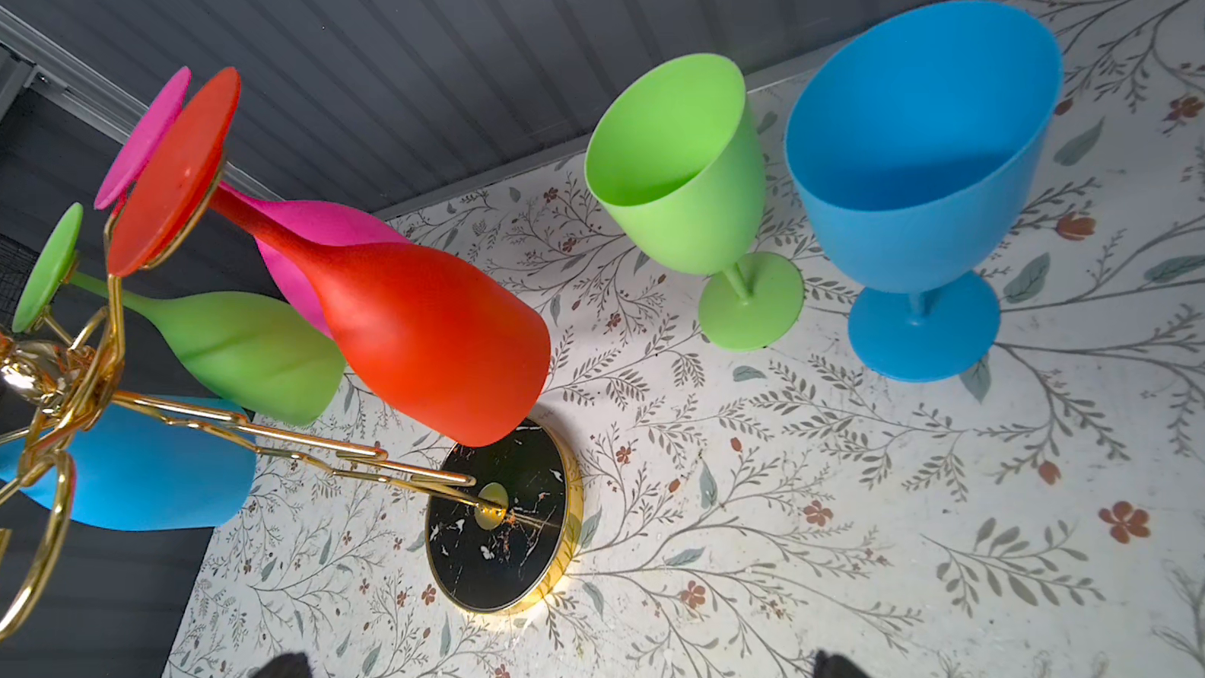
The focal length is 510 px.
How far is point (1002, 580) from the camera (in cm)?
25.0
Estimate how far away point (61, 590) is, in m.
0.636
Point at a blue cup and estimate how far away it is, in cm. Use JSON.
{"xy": [920, 119], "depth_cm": 22.1}
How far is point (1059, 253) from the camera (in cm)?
28.1
